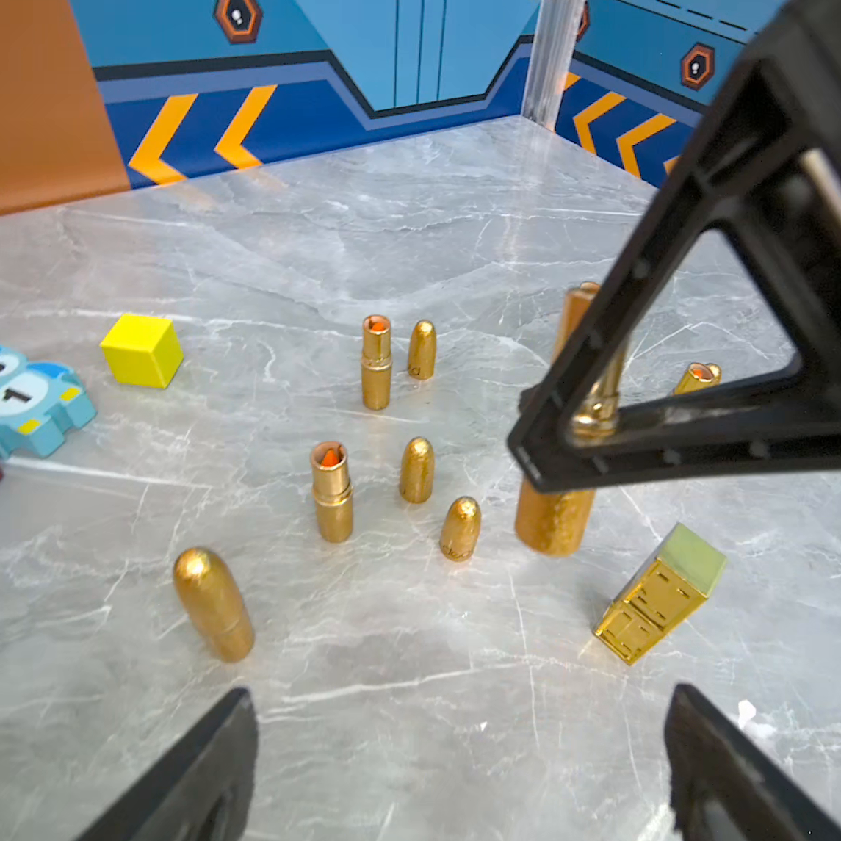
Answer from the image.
Work out how far left or right the yellow cube seen at 144,356 is from the claw. -> 187 mm left.
Work out how far left or right the bullet-shaped cap seen at 462,521 is from the claw. -> 1 mm left.
what is distance of the yellow cube seen at 144,356 to the camera -> 289 mm.
What is the depth gap between the gripper fingertips and the bullet-shaped cap seen at 462,521, along the approach direction only? -> 136 mm.
